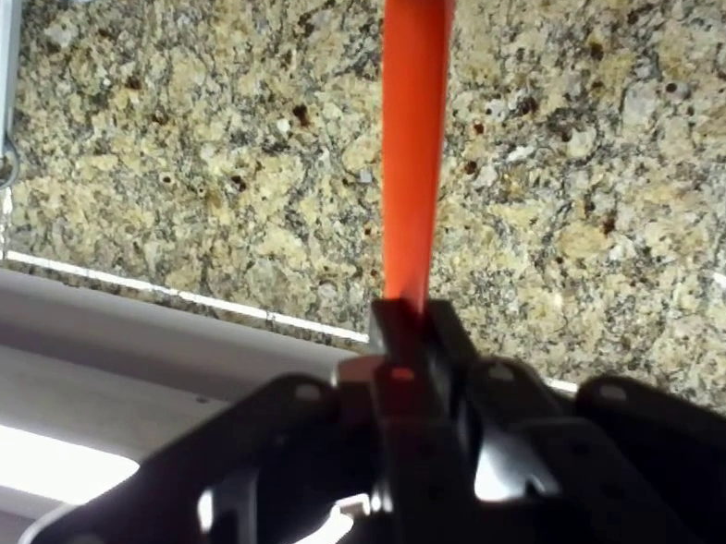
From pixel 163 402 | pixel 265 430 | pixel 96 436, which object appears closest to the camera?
pixel 265 430

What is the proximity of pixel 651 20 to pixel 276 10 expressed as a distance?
18.5 centimetres

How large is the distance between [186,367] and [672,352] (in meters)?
0.272

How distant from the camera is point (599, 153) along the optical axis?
36.9cm

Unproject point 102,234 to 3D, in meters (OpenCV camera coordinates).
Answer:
(-0.151, -0.022, 0.380)

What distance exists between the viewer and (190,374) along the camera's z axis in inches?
14.59

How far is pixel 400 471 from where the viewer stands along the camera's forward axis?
0.094 m

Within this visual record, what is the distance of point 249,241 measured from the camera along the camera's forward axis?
0.381 metres

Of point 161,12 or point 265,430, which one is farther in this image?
point 161,12

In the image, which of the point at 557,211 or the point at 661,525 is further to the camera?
the point at 557,211

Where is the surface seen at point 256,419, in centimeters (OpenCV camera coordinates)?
(-1.8, 2.4, 11.0)

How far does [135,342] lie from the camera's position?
1.222ft

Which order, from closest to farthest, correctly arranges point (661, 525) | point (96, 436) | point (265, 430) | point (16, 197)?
point (661, 525) → point (265, 430) → point (96, 436) → point (16, 197)

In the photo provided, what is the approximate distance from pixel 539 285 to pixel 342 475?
284mm

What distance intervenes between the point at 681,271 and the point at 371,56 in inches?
7.97

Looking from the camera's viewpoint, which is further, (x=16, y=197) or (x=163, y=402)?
(x=16, y=197)

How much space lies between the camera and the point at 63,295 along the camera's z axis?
1.239 ft

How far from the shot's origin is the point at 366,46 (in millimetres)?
351

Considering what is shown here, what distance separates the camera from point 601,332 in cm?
39.8

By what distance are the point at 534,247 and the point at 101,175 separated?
0.244m

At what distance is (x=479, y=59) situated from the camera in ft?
1.164

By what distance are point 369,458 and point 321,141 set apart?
0.865 ft

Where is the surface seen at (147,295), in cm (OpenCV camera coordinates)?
(-12.7, 1.4, 39.0)
